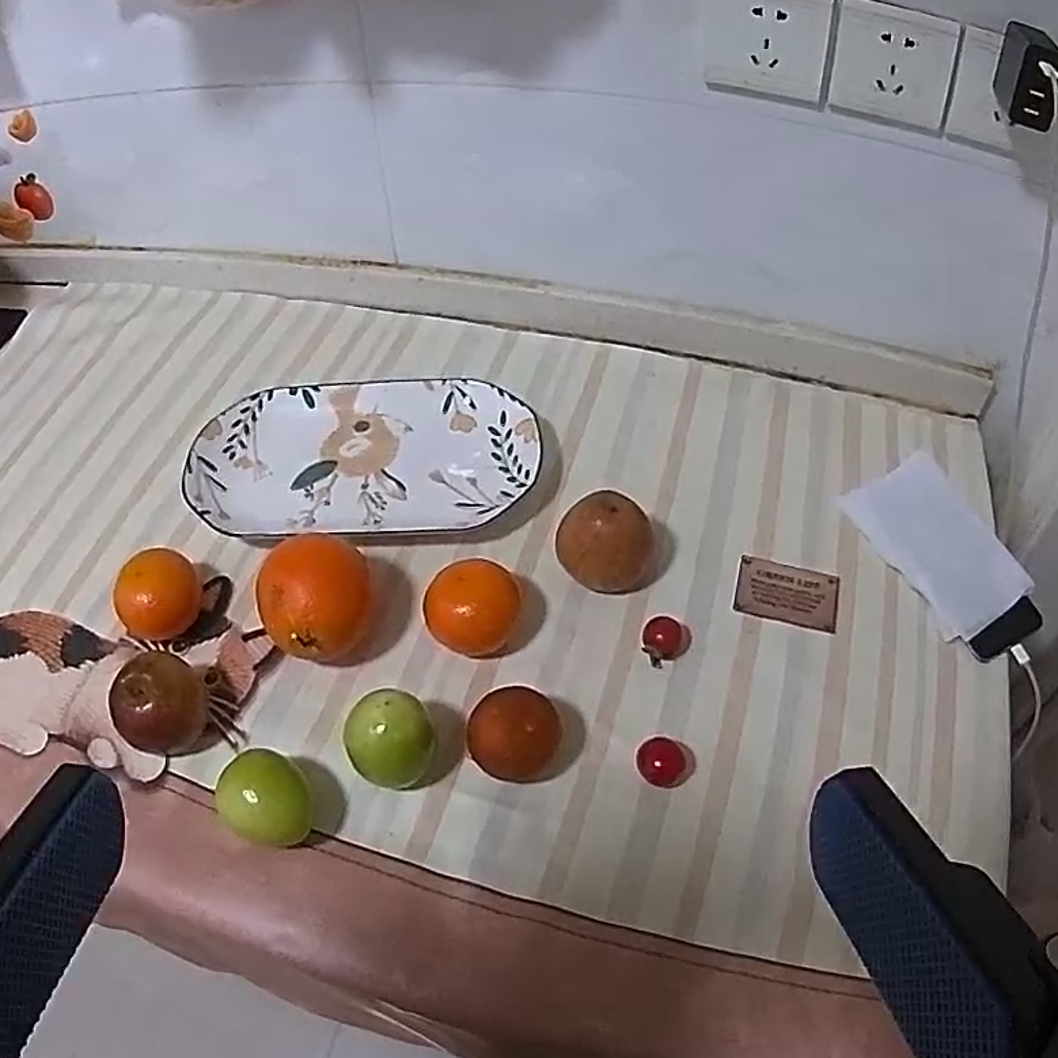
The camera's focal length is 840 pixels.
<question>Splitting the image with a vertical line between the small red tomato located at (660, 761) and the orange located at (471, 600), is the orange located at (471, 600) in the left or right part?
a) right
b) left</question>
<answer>b</answer>
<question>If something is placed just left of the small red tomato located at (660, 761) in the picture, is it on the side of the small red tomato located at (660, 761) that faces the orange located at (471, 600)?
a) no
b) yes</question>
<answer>b</answer>
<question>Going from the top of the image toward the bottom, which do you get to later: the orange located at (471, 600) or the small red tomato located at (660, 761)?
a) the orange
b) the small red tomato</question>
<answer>b</answer>
